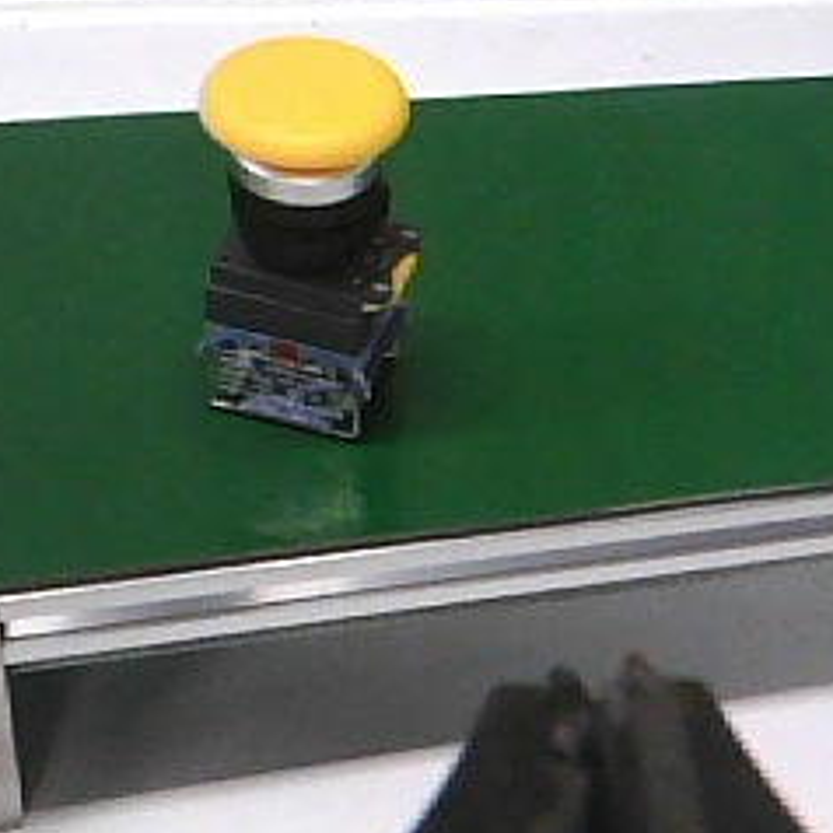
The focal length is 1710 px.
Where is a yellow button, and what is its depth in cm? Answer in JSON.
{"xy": [292, 103], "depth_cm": 31.7}
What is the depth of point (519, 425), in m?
0.366
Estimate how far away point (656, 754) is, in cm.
10.5
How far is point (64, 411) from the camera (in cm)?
35.3
